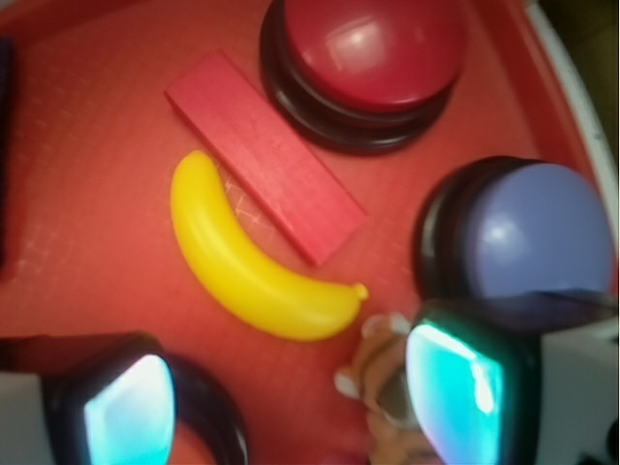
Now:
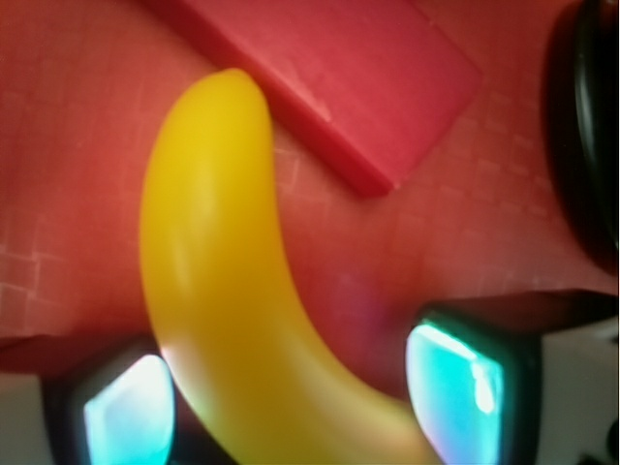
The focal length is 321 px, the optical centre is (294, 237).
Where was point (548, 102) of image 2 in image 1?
[418, 227]
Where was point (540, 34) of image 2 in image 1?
[423, 188]
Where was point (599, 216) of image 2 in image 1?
[430, 296]
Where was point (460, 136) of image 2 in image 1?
[359, 238]
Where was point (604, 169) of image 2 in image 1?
[433, 270]
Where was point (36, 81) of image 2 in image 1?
[148, 165]
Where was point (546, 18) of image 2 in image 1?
[430, 179]
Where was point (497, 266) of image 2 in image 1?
[369, 312]
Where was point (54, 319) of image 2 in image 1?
[126, 287]
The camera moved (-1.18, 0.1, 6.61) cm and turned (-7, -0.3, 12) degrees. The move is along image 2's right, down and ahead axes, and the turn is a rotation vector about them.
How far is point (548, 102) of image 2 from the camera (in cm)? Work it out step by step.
Same point in image 1: (418, 227)
Lens distortion: too large to triangulate
Depth ~ 7.5 cm
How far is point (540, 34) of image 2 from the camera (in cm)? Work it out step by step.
Same point in image 1: (423, 188)
Lens distortion: too large to triangulate
Depth ~ 7.4 cm
